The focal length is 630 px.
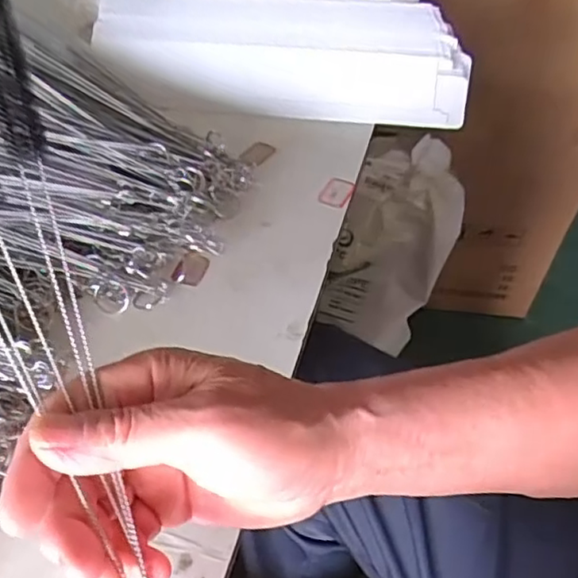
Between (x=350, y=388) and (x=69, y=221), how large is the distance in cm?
27.9

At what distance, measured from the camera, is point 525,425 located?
0.981 feet

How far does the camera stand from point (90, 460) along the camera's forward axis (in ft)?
0.708

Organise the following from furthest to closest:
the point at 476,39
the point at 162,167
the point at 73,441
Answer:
the point at 476,39
the point at 162,167
the point at 73,441

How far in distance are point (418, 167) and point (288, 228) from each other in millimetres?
529

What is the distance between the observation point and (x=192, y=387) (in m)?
0.238

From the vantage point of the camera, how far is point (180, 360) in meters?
0.248

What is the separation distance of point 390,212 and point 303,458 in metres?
0.825

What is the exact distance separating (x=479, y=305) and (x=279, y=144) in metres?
0.834

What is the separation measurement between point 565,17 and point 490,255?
451 millimetres

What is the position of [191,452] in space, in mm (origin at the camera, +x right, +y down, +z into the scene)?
(-35, 59, 223)

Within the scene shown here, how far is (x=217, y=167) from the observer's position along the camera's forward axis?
0.512 meters

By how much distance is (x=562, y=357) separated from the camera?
1.037 feet

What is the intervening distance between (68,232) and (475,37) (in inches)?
25.50

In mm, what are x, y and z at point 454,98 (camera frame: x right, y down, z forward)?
(154, -176, 609)

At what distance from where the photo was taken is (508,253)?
1214 mm

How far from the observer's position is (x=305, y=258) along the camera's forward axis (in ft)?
1.641

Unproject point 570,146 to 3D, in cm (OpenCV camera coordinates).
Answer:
(43.6, -21.8, 101.3)

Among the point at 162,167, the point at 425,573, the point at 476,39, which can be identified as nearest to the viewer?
the point at 425,573

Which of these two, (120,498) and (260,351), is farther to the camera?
(260,351)

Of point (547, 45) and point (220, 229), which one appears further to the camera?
point (547, 45)

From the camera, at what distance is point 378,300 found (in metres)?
1.084

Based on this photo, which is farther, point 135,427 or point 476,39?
point 476,39
